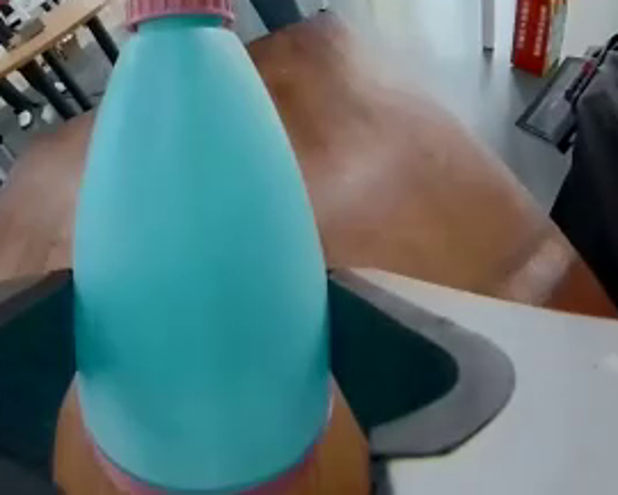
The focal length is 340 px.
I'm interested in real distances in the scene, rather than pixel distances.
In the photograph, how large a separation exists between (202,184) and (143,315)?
3.8 centimetres

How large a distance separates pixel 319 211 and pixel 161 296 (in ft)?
0.67

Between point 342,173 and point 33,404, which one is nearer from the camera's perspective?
point 33,404

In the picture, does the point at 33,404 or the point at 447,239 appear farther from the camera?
the point at 447,239

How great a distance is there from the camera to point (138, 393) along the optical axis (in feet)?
0.31

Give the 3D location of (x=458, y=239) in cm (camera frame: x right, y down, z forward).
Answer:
(10.1, -0.1, 24.6)

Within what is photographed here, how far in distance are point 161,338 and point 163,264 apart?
0.064ft

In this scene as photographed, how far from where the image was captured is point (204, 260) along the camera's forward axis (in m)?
0.09

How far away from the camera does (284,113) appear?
35.1 centimetres

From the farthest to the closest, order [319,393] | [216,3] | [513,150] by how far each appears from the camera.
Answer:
1. [513,150]
2. [319,393]
3. [216,3]

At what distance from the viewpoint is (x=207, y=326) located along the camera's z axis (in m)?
0.09

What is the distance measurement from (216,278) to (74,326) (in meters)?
0.05

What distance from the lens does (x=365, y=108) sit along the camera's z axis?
12.89 inches

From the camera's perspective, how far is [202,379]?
0.303ft

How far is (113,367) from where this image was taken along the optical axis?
0.09m

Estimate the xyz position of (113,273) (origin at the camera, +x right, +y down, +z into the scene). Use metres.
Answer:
(-0.051, 0.010, 0.087)

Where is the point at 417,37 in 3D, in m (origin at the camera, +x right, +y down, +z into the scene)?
(0.584, -0.944, 1.494)

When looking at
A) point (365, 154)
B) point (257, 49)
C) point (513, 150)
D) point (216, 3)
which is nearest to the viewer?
point (216, 3)

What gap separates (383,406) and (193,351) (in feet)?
0.18

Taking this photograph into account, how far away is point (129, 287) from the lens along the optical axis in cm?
8.7

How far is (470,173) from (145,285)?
253mm

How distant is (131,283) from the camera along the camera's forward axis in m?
0.09
